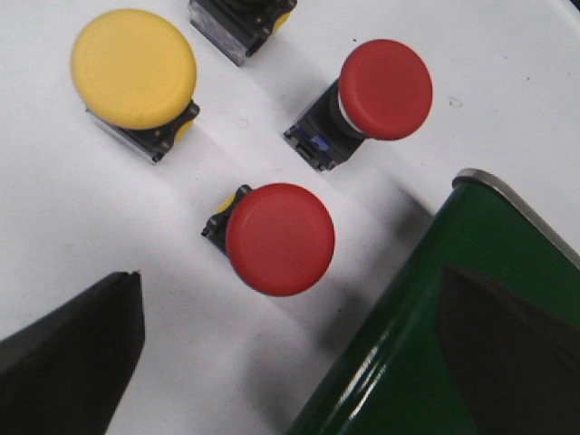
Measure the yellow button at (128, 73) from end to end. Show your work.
Real span ≈ 3.9 cm
Endpoints: (91, 111), (175, 27)
Apparent span = √((175 - 91)² + (111 - 27)²) = 119 px
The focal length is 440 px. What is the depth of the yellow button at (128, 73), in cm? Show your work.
Depth = focal length · real span / apparent span = 440 · 3.9 / 119 = 14.4 cm
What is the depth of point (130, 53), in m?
0.14
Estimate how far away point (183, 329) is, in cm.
21.1
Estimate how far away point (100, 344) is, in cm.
8.6
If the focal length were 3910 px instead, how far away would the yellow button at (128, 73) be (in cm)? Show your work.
Depth = focal length · real span / apparent span = 3910 · 3.9 / 119 = 128.1 cm
